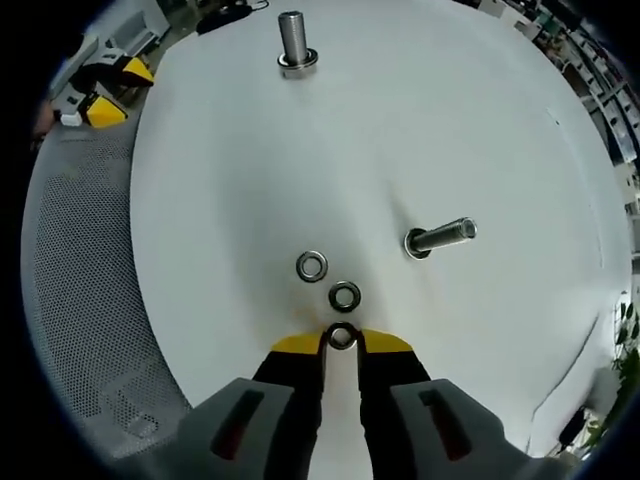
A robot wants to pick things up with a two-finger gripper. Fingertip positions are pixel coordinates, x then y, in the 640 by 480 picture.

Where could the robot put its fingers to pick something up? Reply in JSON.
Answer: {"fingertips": [[407, 230], [462, 249]]}

